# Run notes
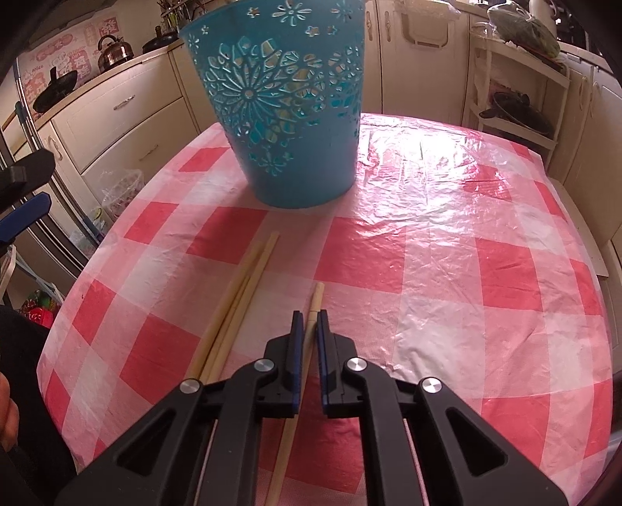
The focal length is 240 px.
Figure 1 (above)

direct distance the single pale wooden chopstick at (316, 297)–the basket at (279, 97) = 0.118 m
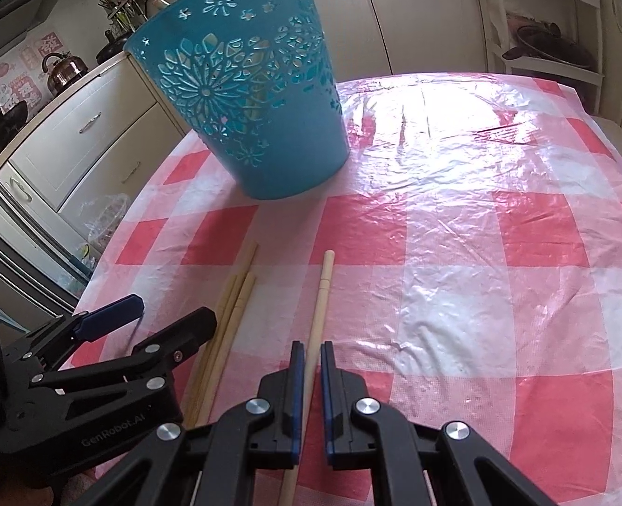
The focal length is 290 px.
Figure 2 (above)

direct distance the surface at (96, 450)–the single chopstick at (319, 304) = 0.122 m
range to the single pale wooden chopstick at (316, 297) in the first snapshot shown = 0.138 m
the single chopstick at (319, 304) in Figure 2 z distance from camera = 0.145 m
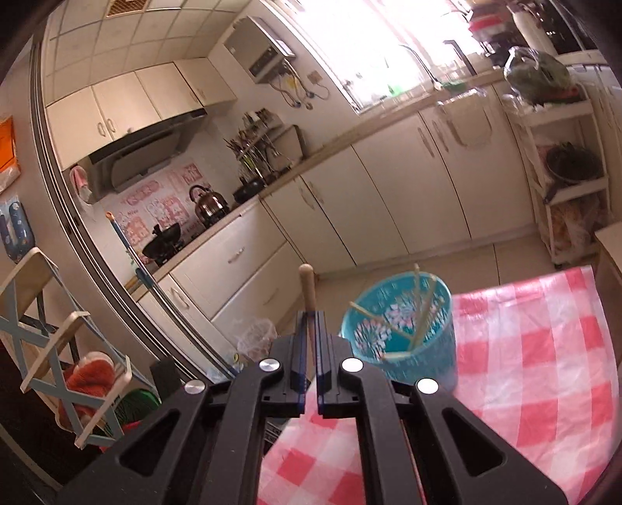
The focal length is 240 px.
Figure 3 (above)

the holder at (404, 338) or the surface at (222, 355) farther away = the surface at (222, 355)
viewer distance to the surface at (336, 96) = 1.359 m
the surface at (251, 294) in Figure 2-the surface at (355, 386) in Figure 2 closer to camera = the surface at (355, 386) in Figure 2
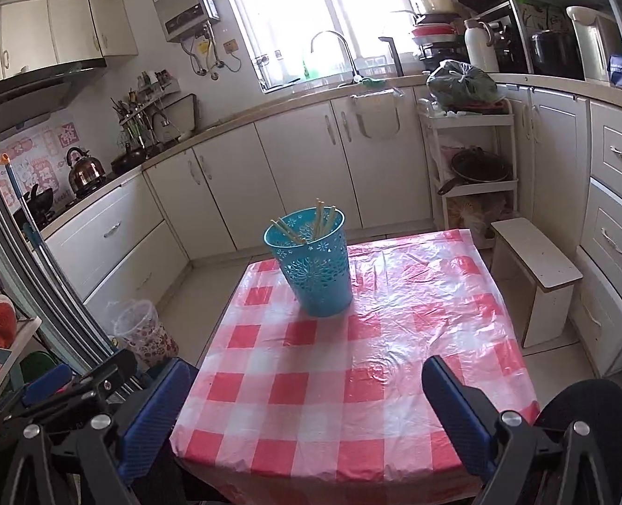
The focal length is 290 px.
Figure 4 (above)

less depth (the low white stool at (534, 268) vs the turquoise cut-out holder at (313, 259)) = the turquoise cut-out holder
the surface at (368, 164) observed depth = 1.267 m
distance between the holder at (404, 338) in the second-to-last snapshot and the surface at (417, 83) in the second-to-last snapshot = 1.549 m
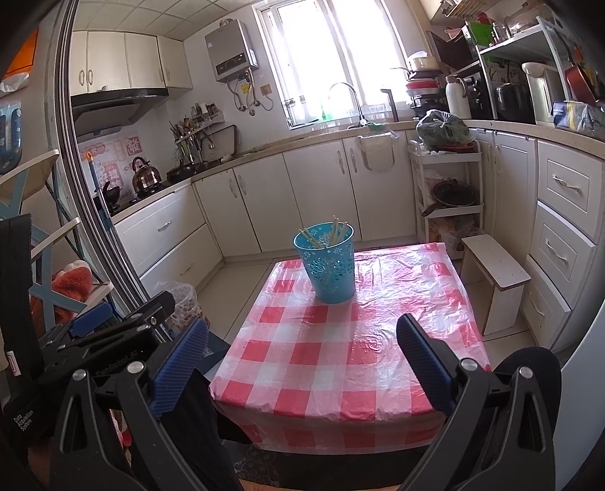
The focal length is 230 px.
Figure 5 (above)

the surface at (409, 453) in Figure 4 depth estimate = 0.249 m
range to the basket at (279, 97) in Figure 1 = 0.110 m
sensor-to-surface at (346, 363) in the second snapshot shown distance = 0.121 m
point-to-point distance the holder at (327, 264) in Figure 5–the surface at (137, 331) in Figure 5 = 0.406 m
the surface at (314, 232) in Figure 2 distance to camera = 0.179 m
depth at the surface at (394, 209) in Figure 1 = 0.175 m
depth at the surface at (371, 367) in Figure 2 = 0.115 m
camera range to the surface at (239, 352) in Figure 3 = 1.046 m
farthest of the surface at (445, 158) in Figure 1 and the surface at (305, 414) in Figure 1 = the surface at (445, 158) in Figure 1
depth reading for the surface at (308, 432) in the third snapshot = 0.323 m
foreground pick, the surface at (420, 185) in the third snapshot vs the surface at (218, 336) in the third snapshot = the surface at (420, 185) in the third snapshot
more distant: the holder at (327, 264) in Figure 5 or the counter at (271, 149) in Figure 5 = the counter
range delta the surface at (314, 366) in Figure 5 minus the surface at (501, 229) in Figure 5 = -0.403 m
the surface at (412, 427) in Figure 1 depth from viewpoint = 0.061 m
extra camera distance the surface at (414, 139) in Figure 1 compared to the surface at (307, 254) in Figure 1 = 0.077 m
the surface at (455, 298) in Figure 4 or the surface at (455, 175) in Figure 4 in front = the surface at (455, 298) in Figure 4
